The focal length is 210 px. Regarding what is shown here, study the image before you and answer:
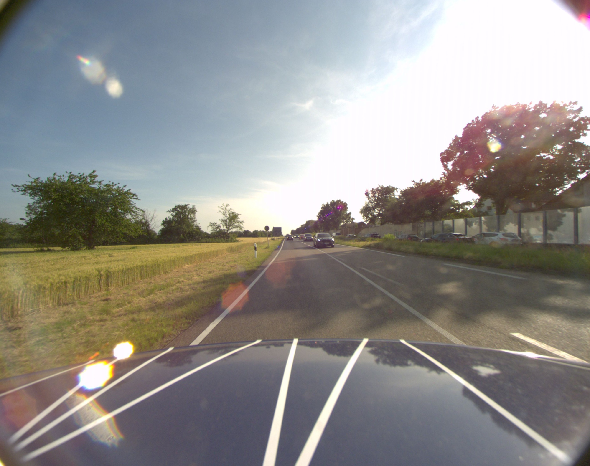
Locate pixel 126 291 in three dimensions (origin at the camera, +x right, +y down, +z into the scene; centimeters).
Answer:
(-577, 190, 703)

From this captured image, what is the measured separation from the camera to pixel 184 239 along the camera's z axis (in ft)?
125

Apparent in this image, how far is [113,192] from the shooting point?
75.1 feet

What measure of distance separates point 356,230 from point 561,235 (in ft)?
131

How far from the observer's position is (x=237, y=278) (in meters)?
8.07

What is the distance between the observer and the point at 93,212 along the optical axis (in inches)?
948

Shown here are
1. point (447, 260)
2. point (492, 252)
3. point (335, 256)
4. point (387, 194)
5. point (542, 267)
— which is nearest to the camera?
point (542, 267)

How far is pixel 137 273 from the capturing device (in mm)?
8213

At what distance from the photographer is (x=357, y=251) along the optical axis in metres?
16.5

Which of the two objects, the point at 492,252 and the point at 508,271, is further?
the point at 492,252

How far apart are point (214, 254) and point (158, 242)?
27368mm

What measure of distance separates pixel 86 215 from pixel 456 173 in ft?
148

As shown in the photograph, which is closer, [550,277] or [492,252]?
[550,277]

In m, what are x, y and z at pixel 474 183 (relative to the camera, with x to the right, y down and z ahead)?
(23.21, -6.81, 26.99)

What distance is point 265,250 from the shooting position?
20131mm

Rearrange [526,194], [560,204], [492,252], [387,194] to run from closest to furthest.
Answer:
[492,252], [526,194], [560,204], [387,194]

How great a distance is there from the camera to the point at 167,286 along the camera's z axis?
7.19 meters

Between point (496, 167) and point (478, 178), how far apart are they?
7.19 m

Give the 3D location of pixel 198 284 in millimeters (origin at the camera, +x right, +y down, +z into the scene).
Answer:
(-3460, 1720, 7307)

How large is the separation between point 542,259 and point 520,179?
21.4 m

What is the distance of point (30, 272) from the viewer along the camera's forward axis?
921 centimetres

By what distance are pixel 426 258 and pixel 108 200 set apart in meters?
30.6

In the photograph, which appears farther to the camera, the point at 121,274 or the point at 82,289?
the point at 121,274
